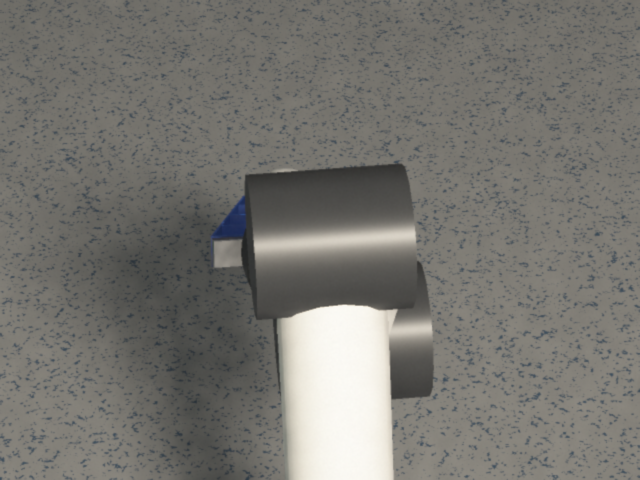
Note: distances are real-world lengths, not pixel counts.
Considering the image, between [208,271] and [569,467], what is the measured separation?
35.4 cm

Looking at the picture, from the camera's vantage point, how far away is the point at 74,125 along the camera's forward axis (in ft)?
6.773

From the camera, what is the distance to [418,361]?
1270mm

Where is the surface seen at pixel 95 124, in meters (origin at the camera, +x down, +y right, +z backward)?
(-0.097, -0.188, -2.065)

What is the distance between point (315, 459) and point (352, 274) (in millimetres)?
106

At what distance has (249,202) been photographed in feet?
3.907

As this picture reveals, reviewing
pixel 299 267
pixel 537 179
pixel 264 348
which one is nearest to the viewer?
pixel 299 267

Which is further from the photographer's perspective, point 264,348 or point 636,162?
point 636,162

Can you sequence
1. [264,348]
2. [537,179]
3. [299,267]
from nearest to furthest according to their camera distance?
[299,267] < [264,348] < [537,179]

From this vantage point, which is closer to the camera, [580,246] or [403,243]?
[403,243]

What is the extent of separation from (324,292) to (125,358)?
613mm

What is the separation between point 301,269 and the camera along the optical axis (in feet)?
3.872

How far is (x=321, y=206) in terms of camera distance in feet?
3.882

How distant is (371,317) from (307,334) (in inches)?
1.28

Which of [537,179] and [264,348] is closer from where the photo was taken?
[264,348]

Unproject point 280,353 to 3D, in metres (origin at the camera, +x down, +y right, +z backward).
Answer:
(0.057, -0.020, -1.232)

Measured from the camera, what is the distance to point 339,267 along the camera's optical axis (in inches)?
46.53

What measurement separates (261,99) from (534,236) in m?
0.310

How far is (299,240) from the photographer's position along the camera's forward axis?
1.178 meters

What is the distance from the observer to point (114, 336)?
1.805 metres

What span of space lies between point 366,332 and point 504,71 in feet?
3.111

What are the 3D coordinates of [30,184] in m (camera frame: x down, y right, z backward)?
(-0.045, -0.234, -1.986)

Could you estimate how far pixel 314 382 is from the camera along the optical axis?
121.5 centimetres
